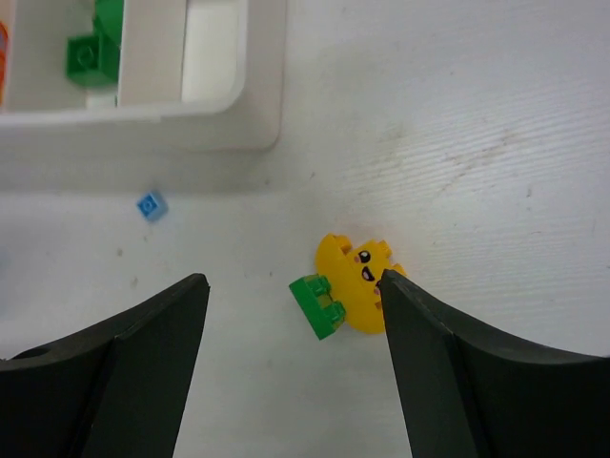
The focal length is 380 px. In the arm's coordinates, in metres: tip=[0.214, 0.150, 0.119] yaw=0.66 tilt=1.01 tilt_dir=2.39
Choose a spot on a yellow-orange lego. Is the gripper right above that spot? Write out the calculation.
Yellow-orange lego: at (353, 271)
Where the gripper would land: (318, 279)
Offset right in the picture ≈ 0.014 m
Offset up in the picture ≈ 0.004 m
Picture right, in the arm's axes = (cos(yaw), sin(yaw)) = (cos(0.66), sin(0.66)) = (0.790, 0.613)
Picture up, in the arm's axes = (-sin(yaw), cos(yaw)) = (-0.613, 0.790)
Move = offset right * picture right + offset up * picture up = 0.014 * (0.790, 0.613) + 0.004 * (-0.613, 0.790) = (0.009, 0.012) m
New position = tip + move = (0.214, 0.150) + (0.009, 0.012) = (0.223, 0.162) m
Distance to move = sqrt(0.009^2 + 0.012^2) = 0.015 m
Lined up (within 0.02 m)? 0.015 < 0.02, so yes
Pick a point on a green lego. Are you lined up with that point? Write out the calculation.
Green lego: at (325, 314)
Where the gripper would land: (318, 279)
Offset right in the picture ≈ 0.004 m
Offset up in the picture ≈ -0.017 m
Picture right, in the arm's axes = (cos(yaw), sin(yaw)) = (cos(0.66), sin(0.66)) = (0.790, 0.613)
Picture up, in the arm's axes = (-sin(yaw), cos(yaw)) = (-0.613, 0.790)
Move = offset right * picture right + offset up * picture up = 0.004 * (0.790, 0.613) + (-0.017) * (-0.613, 0.790) = (0.014, -0.011) m
New position = tip + move = (0.214, 0.150) + (0.014, -0.011) = (0.228, 0.139) m
Distance to move = sqrt(0.014^2 + (-0.011)^2) = 0.018 m
Lined up (within 0.02 m)? 0.018 < 0.02, so yes
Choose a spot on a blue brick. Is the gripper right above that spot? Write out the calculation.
Blue brick: at (153, 207)
Where the gripper would land: (318, 279)
Offset right in the picture ≈ -0.134 m
Offset up in the picture ≈ 0.053 m
Picture right, in the arm's axes = (cos(yaw), sin(yaw)) = (cos(0.66), sin(0.66)) = (0.790, 0.613)
Picture up, in the arm's axes = (-sin(yaw), cos(yaw)) = (-0.613, 0.790)
Move = offset right * picture right + offset up * picture up = -0.134 * (0.790, 0.613) + 0.053 * (-0.613, 0.790) = (-0.138, -0.040) m
New position = tip + move = (0.214, 0.150) + (-0.138, -0.040) = (0.076, 0.110) m
Distance to move = sqrt((-0.138)^2 + (-0.040)^2) = 0.144 m
Lined up (within 0.02 m)? 0.144 >= 0.02, so no
